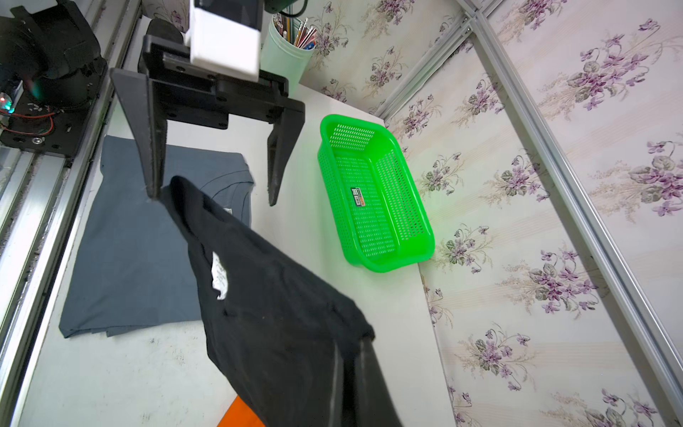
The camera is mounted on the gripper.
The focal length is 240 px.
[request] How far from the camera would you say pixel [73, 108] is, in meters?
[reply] Roughly 0.368 meters.
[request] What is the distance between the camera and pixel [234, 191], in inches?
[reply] Roughly 18.2 inches.
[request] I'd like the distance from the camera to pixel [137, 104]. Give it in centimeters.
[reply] Roughly 15.2 centimeters.
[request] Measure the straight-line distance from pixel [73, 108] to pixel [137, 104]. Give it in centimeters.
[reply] Roughly 36.7 centimeters.
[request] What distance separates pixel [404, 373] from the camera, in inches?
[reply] Roughly 21.1 inches.
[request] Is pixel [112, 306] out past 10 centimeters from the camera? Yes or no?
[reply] Yes.
